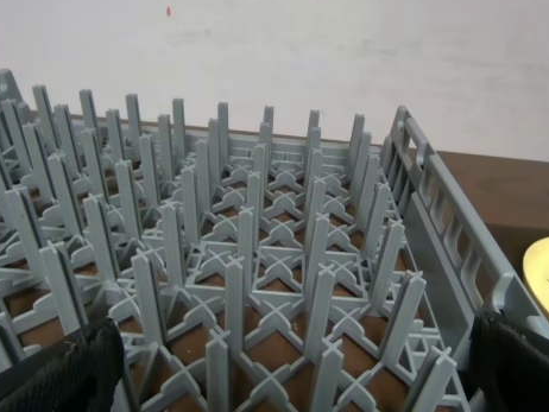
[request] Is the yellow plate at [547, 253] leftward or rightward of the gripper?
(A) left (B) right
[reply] B
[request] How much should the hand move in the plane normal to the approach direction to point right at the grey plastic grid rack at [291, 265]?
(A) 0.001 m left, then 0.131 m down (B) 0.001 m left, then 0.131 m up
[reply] A
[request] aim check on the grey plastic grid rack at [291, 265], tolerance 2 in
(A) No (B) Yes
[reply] A
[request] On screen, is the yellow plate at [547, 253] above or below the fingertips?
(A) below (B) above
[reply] B
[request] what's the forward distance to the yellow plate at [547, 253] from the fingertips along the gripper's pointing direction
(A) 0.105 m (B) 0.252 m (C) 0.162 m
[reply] B
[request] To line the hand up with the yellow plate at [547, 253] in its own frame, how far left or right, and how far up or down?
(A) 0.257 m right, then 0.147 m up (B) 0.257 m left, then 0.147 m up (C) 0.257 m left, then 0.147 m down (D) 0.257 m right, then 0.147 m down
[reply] D
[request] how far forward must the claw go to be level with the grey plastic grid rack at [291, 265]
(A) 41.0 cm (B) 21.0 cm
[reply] B
